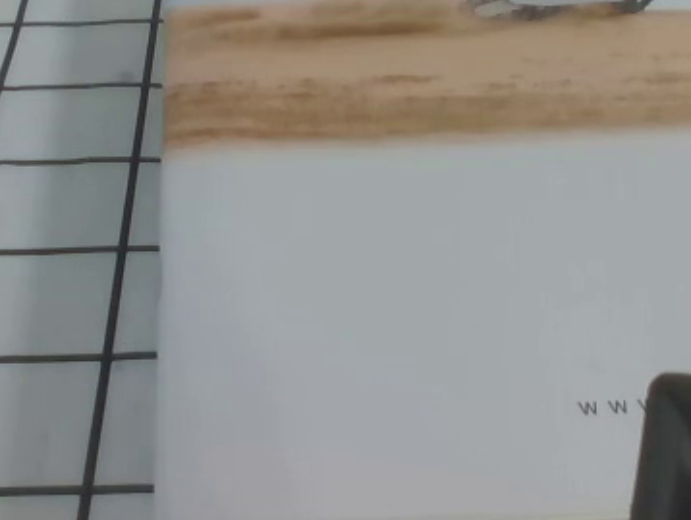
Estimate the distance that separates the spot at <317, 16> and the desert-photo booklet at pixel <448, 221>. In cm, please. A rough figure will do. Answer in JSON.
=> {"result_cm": 9}
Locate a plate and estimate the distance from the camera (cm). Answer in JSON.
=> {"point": null, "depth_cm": null}
